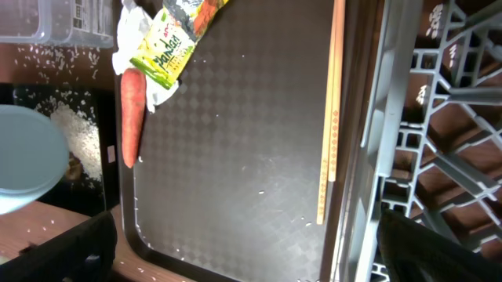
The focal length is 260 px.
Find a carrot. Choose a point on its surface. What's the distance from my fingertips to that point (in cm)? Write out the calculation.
Where the fingertips would meet: at (248, 233), depth ≈ 9.5 cm
Carrot: at (133, 83), depth ≈ 30.8 cm
Ahead = object depth − fingertip depth = 30.8 − 9.5 = 21.3 cm
Right of the fingertips ≈ -13.9 cm
Down from the fingertips ≈ -10.3 cm
Distance = √(ahead² + right² + down²) = √(21.3² + (-13.9)² + (-10.3)²) = 27.4 cm
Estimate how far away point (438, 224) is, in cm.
20.0
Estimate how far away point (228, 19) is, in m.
0.274
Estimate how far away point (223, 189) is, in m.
0.314
